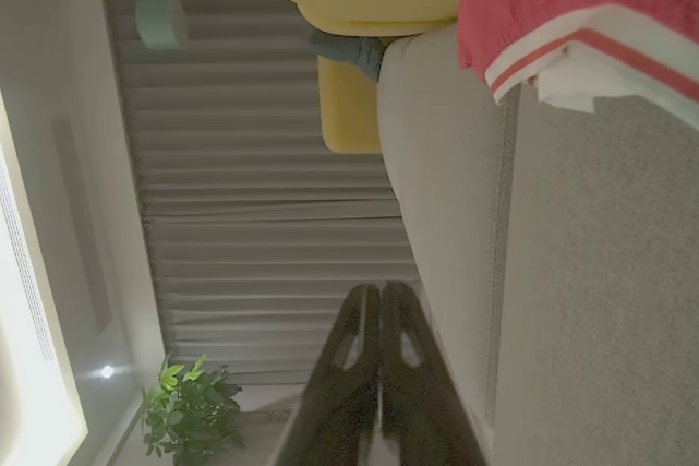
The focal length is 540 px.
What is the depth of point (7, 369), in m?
2.984
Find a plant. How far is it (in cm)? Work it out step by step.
Position in the image: (193, 408)
Edges: (146, 426), (237, 420)
Size in pixels = sqrt((237 - 146)**2 + (426 - 420)**2) = 91 px
Actual size ~ 58.1 cm
Depth = focal length * actual size / size in pixels = 540 * 58.1 / 91 = 344.8 cm
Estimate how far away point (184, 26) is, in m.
3.015
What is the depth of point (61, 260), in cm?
339.0
